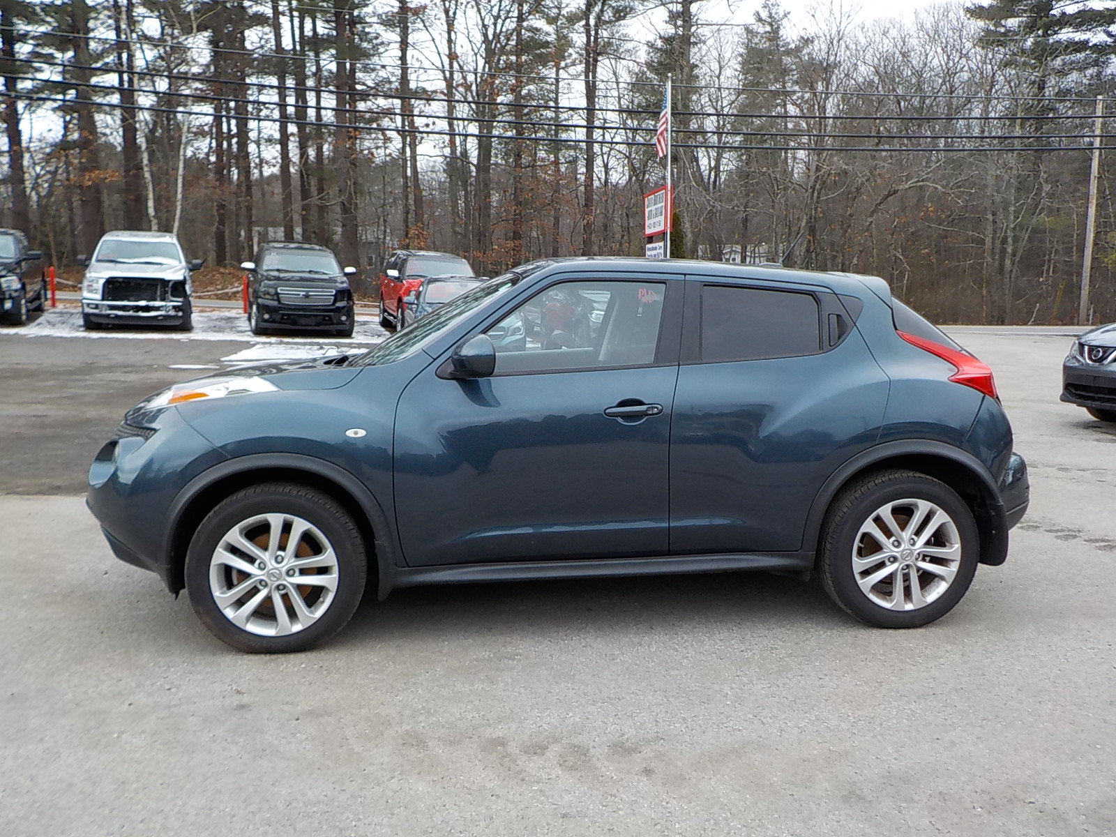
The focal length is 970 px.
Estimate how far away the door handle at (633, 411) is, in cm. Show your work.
Endpoints: (603, 413), (663, 409)
Real size ≈ 23.4 cm
Apparent size = √((663 - 603)² + (413 - 409)²) = 60 px
Depth = focal length · real size / apparent size = 970 · 23.4 / 60 = 378.3 cm
